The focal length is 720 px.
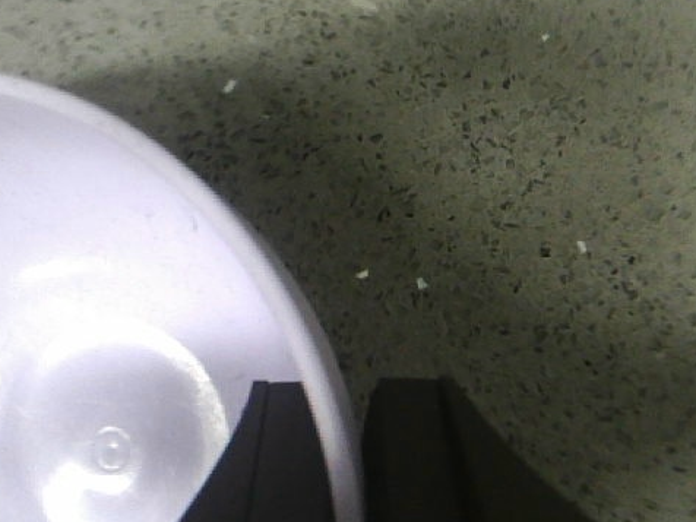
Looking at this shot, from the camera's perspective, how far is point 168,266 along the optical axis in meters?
0.144

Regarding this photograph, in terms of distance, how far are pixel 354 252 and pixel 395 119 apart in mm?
34

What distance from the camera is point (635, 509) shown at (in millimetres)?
174

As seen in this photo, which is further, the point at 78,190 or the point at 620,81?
the point at 620,81

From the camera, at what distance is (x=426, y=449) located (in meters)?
0.098

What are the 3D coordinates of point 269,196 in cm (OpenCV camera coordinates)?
(-1.9, -1.5, 17.4)

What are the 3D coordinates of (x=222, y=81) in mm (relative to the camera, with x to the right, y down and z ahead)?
(-30, -43, 174)

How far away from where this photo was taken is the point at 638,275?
176 millimetres

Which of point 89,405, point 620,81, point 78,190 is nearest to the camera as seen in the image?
point 78,190

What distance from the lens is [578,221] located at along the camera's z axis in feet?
0.576

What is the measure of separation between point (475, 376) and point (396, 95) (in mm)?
70

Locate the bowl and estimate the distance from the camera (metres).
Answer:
(60,396), 0.157 metres

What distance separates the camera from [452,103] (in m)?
0.175

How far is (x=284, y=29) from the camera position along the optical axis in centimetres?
17.5

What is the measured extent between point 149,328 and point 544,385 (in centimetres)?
9.2

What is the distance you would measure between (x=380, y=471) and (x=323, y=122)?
0.336ft

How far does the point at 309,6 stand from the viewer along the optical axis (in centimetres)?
17.5

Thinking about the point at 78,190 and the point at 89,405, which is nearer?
the point at 78,190
